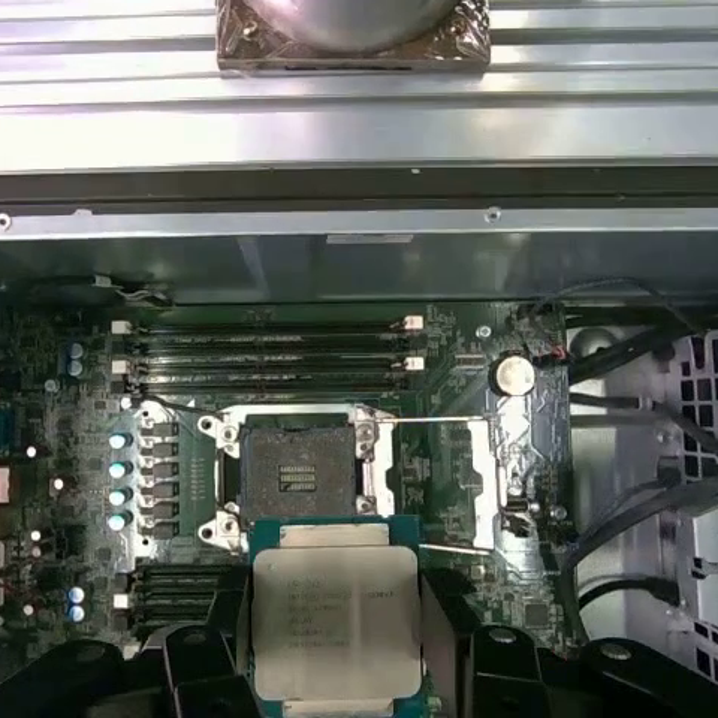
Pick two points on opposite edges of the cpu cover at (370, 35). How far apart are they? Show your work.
Actual span ≈ 15.4 cm
Opposite edges: (217, 35), (488, 35)
Span in pixels = 488 - 217 = 271 px
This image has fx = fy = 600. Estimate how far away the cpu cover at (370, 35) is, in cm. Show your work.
Depth = focal length * actual span / span in pixels = 600 * 15.4 / 271 = 34.1 cm
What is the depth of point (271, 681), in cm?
15.1
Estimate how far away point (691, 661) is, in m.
0.308
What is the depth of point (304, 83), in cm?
34.0
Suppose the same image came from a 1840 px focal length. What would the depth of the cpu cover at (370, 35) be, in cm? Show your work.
Depth = focal length * actual span / span in pixels = 1840 * 15.4 / 271 = 104.6 cm
